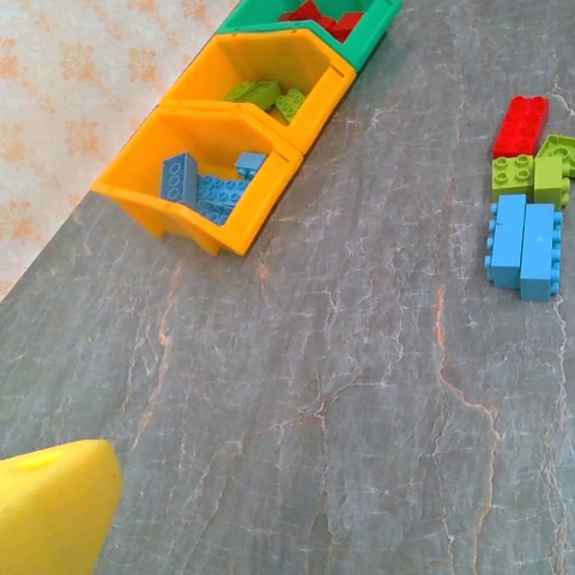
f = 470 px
> Sliding the camera sideways to get the blue lego at <540, 252> out of the shot quickest, which way should it move, right or left?
A. right
B. left
B
> Suppose someone pokes the red lego at <525, 120> so it slides left in the picture; does it go away from the centre or toward the centre of the frame?
A. toward the centre
B. away from the centre
A
